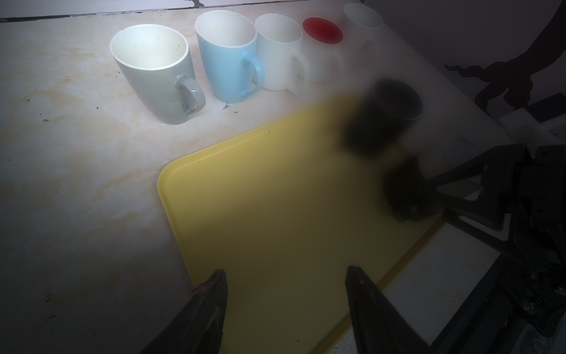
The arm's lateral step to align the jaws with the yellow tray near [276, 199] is 0.013 meters to the left.
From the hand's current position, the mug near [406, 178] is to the right.
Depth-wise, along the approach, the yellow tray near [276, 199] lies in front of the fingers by 0.168 meters.
